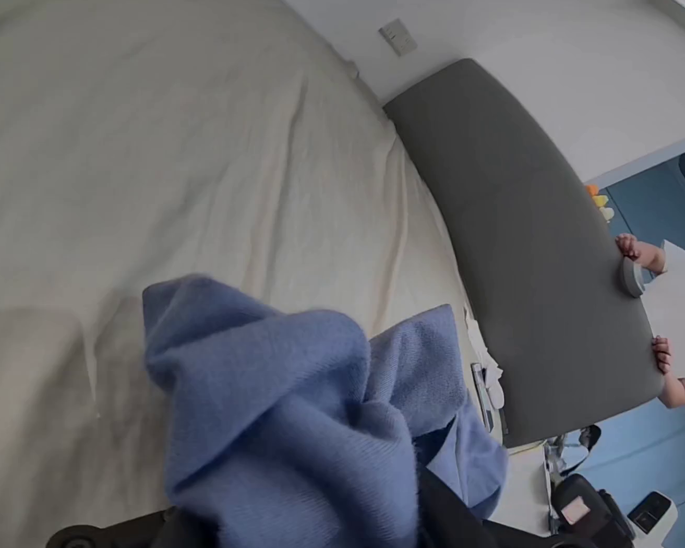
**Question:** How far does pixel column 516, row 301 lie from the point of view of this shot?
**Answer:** 0.751 metres

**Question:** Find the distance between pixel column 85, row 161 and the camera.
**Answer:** 0.113 metres

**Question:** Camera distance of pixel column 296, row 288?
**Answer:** 0.221 metres

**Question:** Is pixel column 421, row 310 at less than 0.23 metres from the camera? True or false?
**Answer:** false

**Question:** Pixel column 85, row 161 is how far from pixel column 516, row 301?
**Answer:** 0.907 metres

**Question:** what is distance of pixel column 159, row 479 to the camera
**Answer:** 0.089 metres

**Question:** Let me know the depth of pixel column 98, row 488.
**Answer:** 0.067 metres

